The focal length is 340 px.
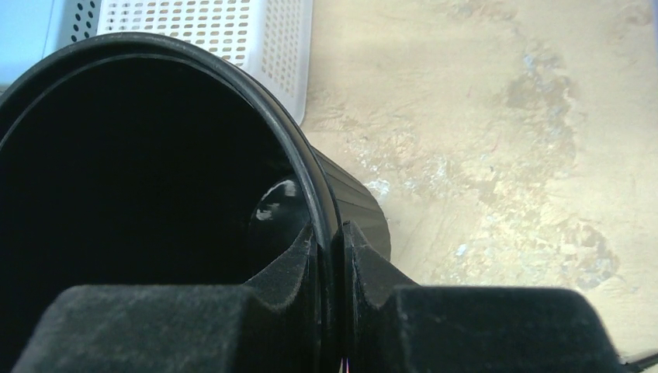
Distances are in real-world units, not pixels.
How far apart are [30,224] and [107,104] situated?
0.302 feet

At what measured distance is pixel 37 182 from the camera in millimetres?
206

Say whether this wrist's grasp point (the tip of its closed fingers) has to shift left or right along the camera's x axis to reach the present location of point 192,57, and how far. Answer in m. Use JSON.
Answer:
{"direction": "left", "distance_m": 0.063}

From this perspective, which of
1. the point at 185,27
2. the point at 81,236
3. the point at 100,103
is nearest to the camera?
the point at 100,103

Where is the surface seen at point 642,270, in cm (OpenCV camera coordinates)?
(35.2, 8.9, 38.2)

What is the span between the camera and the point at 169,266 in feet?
0.83

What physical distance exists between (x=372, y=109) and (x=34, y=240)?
35.8 cm

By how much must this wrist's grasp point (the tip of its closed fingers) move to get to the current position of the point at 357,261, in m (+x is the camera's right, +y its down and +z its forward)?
(0.008, 0.005, -0.053)

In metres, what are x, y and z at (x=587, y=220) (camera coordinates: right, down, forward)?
(0.299, 0.033, 0.395)

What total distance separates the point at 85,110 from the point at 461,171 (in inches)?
14.83

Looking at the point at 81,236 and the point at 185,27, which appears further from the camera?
the point at 185,27

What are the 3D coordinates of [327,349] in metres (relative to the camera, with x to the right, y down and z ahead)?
(-0.002, 0.052, 0.111)

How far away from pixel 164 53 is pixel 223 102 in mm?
43

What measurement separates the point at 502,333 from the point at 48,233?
271mm

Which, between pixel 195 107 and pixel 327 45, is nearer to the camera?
pixel 195 107

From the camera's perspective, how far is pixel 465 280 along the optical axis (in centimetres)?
40.0

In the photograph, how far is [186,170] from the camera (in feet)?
0.81

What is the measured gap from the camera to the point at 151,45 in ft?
0.52

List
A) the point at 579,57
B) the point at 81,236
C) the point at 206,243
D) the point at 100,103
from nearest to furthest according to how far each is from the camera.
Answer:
the point at 100,103 < the point at 81,236 < the point at 206,243 < the point at 579,57

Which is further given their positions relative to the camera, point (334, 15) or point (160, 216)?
point (334, 15)

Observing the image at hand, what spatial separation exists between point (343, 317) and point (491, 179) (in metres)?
0.36

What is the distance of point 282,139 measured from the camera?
126 mm

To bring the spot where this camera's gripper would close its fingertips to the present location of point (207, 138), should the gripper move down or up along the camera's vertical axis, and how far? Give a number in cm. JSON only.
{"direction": "up", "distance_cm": 5.2}

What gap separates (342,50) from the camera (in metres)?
0.46

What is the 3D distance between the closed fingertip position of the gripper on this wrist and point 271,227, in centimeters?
14.2

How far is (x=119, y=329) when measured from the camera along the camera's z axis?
0.03 m

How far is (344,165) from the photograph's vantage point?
43.4 centimetres
